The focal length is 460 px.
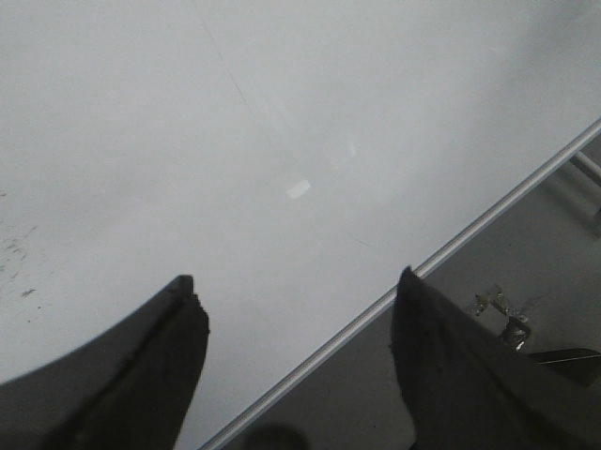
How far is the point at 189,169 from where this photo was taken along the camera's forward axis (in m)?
0.289

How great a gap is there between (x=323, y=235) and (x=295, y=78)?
12.9cm

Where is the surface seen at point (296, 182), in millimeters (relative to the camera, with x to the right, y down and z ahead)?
(-4, -16, 332)

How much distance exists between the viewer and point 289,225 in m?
0.346

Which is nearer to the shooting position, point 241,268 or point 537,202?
point 241,268

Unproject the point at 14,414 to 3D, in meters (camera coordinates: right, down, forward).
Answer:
(-0.038, 0.028, 0.061)

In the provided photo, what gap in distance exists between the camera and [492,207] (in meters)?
0.456

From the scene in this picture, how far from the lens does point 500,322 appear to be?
1.104 metres

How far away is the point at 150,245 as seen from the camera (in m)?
0.298

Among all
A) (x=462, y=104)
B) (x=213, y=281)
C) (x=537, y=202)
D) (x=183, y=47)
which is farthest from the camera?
(x=537, y=202)

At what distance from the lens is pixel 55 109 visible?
240mm

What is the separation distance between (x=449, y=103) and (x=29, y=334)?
0.336 m

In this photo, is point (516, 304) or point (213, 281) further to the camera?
point (516, 304)

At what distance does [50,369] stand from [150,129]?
8.35 inches

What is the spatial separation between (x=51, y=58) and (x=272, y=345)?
0.271 m

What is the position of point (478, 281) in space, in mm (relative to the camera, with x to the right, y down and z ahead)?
(437, 192, 1142)

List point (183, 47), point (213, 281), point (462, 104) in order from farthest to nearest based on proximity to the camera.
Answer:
point (462, 104), point (213, 281), point (183, 47)

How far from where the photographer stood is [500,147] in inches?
16.60

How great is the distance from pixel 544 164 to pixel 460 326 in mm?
437

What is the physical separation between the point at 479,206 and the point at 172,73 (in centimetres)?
31.7

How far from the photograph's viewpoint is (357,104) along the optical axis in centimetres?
32.8

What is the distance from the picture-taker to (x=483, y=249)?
116.9 centimetres

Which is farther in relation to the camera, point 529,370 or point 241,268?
point 241,268
